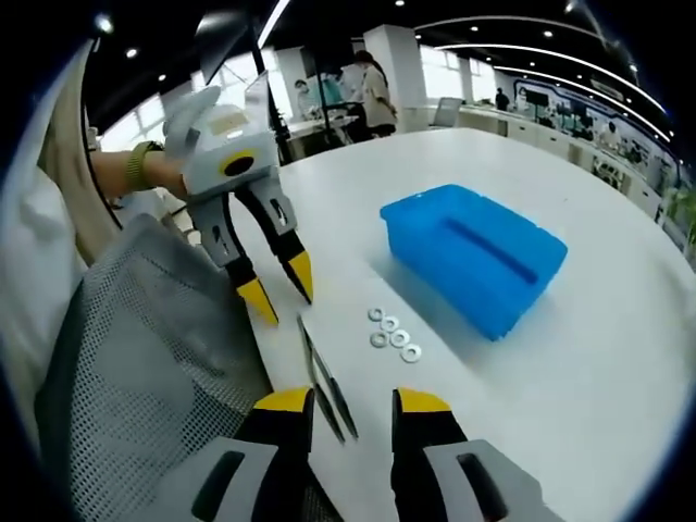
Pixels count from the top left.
Find the distance between the tweezers seen at 336,396 and the camera. (in centimetres)
15.4
I need to know which of the surface at 260,178 and the surface at 324,161 is farther from the camera.
surface at 324,161
What's the range from the camera to the surface at 227,236? (in centimetres)
16.8
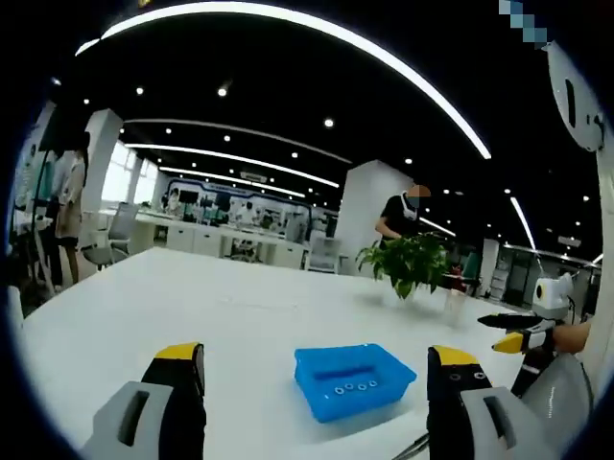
Find the distance between the plant seen at 408,264 and the camera. (in centimetres)
68.6
I need to know which of the person seen at 396,218 and the container seen at 353,380 is farther from the camera.
person
What's the range from the camera to the surface at 152,325? (in centimetres)
28.2
